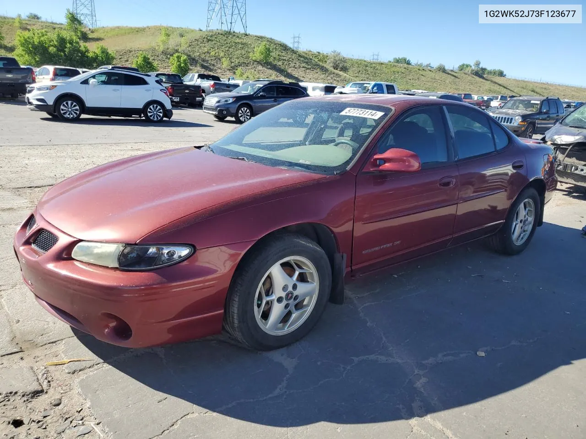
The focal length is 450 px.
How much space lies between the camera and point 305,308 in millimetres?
2977

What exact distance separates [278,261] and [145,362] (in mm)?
998

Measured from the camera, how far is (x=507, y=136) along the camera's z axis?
15.3 feet

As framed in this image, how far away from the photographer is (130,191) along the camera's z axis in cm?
282

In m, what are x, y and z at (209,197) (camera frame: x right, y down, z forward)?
(-0.49, -0.13, 2.62)

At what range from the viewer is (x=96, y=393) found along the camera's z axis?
239cm

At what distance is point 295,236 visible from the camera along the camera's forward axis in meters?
2.82

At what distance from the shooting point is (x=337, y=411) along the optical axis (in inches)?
94.0

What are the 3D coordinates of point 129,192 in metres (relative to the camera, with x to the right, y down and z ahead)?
(-1.02, -0.17, 2.81)

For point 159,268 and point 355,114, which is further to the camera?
point 355,114

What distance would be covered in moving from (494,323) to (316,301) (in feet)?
4.78

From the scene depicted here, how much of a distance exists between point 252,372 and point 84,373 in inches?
37.1

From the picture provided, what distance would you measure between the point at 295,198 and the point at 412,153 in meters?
0.93

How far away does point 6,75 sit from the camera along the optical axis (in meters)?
18.4

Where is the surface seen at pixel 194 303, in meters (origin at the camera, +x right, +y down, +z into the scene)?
(-0.53, 0.45, 2.44)

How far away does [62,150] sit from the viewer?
8.96 metres

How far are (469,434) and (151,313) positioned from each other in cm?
173

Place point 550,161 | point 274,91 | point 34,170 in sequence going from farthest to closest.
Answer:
point 274,91 > point 34,170 > point 550,161

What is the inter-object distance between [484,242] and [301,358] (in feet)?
10.2

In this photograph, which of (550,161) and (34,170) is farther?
(34,170)

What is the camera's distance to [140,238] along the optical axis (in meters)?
2.31

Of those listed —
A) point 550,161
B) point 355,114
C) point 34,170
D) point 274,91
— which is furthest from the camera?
point 274,91
